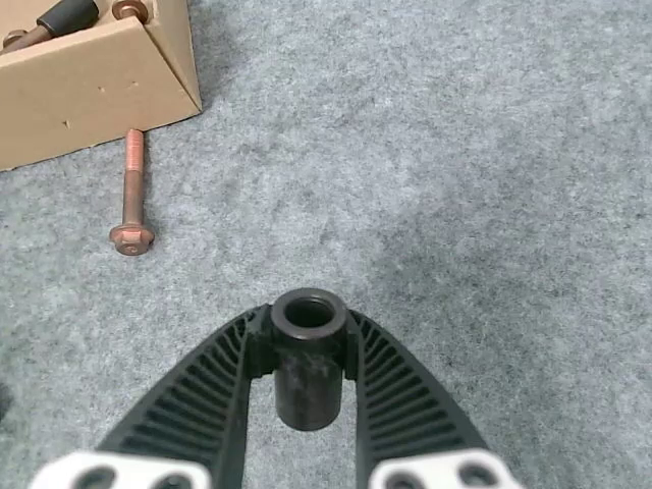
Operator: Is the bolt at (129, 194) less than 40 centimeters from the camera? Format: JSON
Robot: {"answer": true}
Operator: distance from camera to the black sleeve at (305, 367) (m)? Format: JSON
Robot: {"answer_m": 0.119}
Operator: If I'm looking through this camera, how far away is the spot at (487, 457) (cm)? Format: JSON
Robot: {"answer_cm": 7.8}
